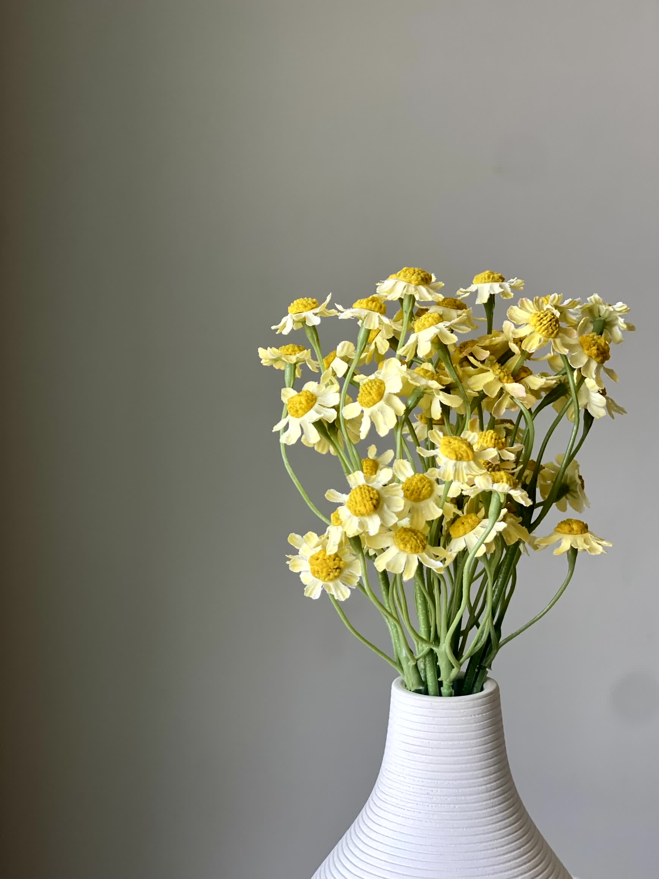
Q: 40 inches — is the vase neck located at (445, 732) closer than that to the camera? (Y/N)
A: Y
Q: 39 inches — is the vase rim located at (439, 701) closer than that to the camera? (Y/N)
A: Y
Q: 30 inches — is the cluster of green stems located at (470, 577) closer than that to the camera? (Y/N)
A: Y
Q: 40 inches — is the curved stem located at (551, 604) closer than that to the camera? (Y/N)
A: Y
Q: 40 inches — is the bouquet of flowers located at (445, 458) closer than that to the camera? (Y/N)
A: Y
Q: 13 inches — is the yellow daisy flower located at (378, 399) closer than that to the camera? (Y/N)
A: N
